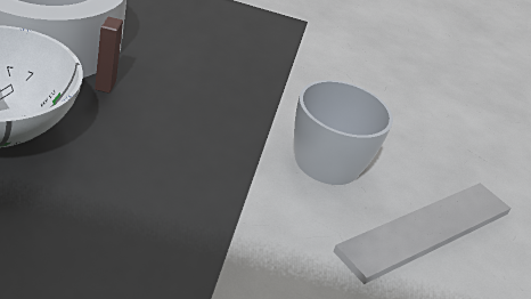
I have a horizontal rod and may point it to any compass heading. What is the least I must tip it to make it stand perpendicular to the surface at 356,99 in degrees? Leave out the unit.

5

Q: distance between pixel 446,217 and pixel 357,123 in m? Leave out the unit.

0.083

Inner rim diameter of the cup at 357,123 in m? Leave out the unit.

0.056

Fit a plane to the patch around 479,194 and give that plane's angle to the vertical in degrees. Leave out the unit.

90

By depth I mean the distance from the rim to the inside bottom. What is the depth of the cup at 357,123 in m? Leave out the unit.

0.043

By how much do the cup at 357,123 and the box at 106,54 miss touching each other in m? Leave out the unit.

0.124

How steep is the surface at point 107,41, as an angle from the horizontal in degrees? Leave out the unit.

90

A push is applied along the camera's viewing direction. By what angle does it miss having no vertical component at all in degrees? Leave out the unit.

37

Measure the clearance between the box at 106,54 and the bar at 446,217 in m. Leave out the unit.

0.186

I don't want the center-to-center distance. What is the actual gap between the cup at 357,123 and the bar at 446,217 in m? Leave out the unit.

0.038

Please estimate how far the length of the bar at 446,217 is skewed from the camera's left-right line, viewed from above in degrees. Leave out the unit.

37

